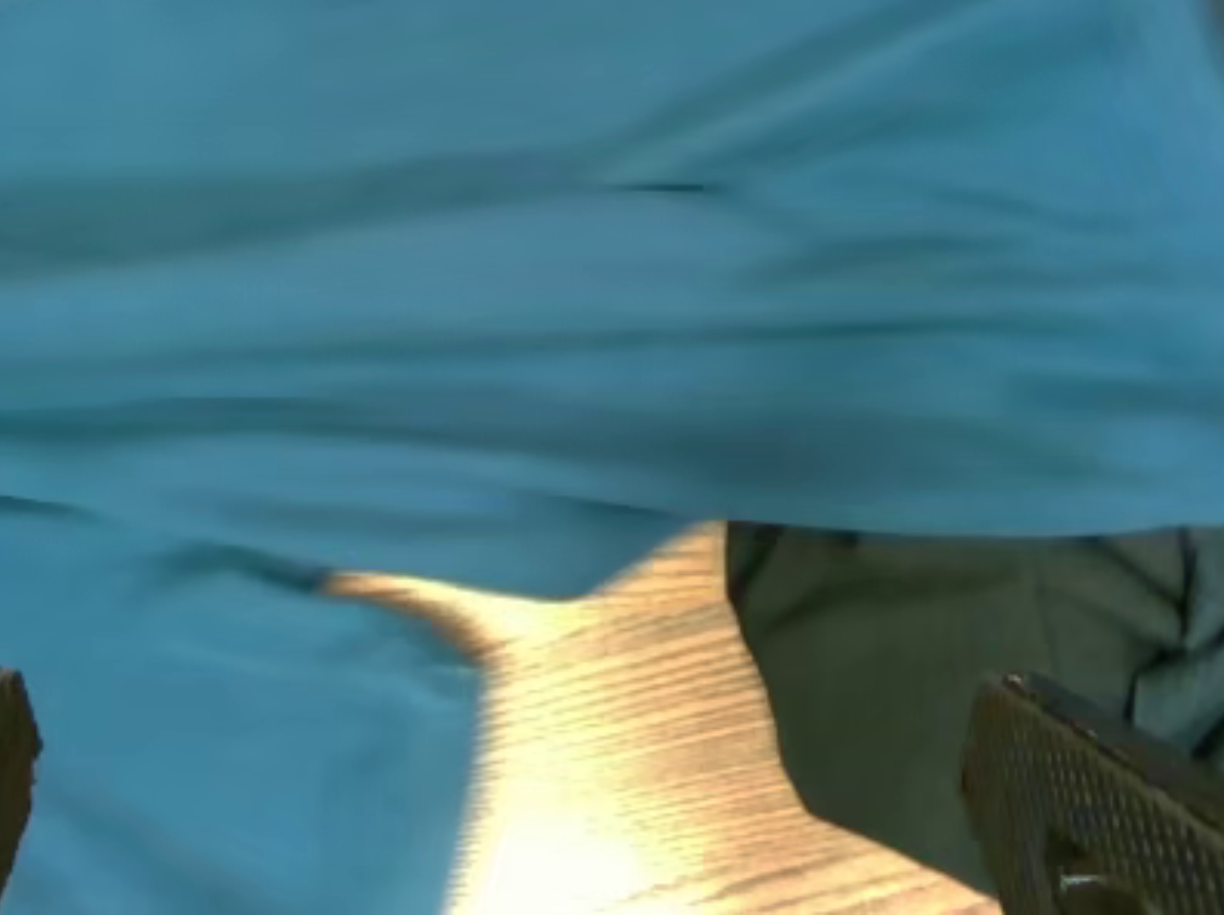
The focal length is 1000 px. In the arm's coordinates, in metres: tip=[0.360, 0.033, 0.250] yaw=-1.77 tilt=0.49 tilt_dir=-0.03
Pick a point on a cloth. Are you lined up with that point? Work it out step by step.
Cloth: at (510, 155)
Where the gripper would land: (568, 494)
Offset right in the image ≈ -0.021 m
Offset up in the image ≈ 0.121 m
Image right, in the arm's axes = (cos(yaw), sin(yaw)) = (cos(-1.77), sin(-1.77)) = (-0.198, -0.980)
Image up, in the arm's axes = (-sin(yaw), cos(yaw)) = (0.980, -0.198)
Move = offset right · image right + offset up · image up = -0.021 · (-0.198, -0.980) + 0.121 · (0.980, -0.198) = (0.123, -0.003) m
Target = tip + move = (0.360, 0.033) + (0.123, -0.003) = (0.483, 0.030) m
Distance to move = √(0.123² + (-0.003)²) = 0.123 m
Lined up (within 0.02 m)? 0.123 ≥ 0.02, so no
